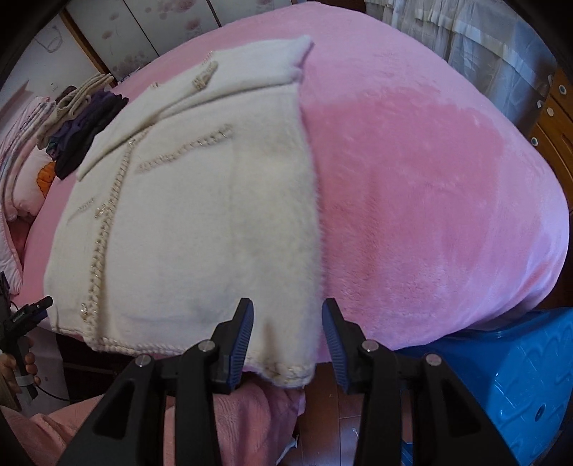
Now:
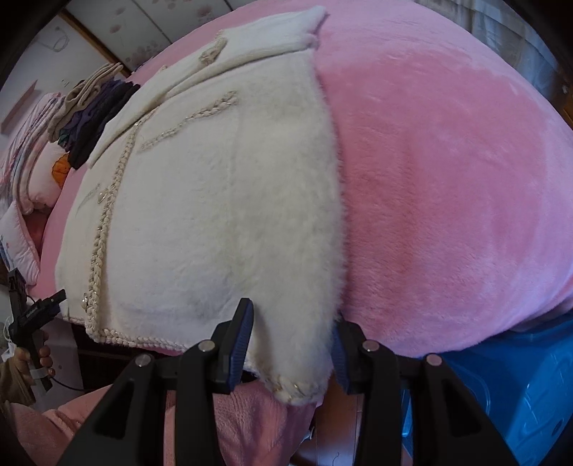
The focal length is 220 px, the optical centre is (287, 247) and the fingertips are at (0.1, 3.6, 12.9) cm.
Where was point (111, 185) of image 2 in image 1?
[108, 201]
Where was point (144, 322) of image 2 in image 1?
[147, 329]
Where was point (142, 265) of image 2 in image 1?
[146, 277]
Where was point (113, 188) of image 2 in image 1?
[111, 204]
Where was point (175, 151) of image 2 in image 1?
[176, 175]
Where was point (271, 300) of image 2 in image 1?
[266, 303]
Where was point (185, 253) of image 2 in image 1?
[190, 267]
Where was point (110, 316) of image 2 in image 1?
[109, 325]
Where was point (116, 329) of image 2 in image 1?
[115, 337]
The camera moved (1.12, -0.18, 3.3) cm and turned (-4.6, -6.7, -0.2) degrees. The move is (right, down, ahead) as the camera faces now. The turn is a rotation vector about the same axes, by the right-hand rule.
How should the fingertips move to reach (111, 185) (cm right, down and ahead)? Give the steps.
Match in image 1: (108, 201)
Lens distortion: significant, but it mostly cancels in the depth
Corrected for the turn = (108, 201) rotated by (4.6, 6.7, 0.2) degrees = (145, 186)
Parallax in x = 145 - 111 = 34 px
Pixels from centre = 145 - 287 = -142 px
Depth = (focal length × move right - pixels from centre × move ahead) / parallax = (220 × 1.12 - (-142) × 3.3) / 34 = (246.4 - (-468.6)) / 34 = 715 / 34 = 21.0 cm
Right of the camera ≈ -23.1 cm
Down from the camera ≈ -8.1 cm
Offset = (right, down, depth) - fingertips = (-23.1, -8.1, 21.0) - (0.1, 3.6, 12.9) = (-23.2, -11.7, 8.1) cm
Between the fingers? no
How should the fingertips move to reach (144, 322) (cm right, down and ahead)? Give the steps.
Match in image 1: (147, 329)
Lens distortion: significant, but it mostly cancels in the depth
Corrected for the turn = (147, 329) rotated by (4.6, 6.7, 0.2) degrees = (183, 305)
Parallax in x = 183 - 144 = 39 px
Pixels from centre = 183 - 287 = -104 px
Depth = (focal length × move right - pixels from centre × move ahead) / parallax = (220 × 1.12 - (-104) × 3.3) / 39 = (246.4 - (-343.2)) / 39 = 589.6 / 39 = 15.1 cm
Right of the camera ≈ -12.2 cm
Down from the camera ≈ 6.4 cm
Offset = (right, down, depth) - fingertips = (-12.2, 6.4, 15.1) - (0.1, 3.6, 12.9) = (-12.3, 2.8, 2.2) cm
Between the fingers? no
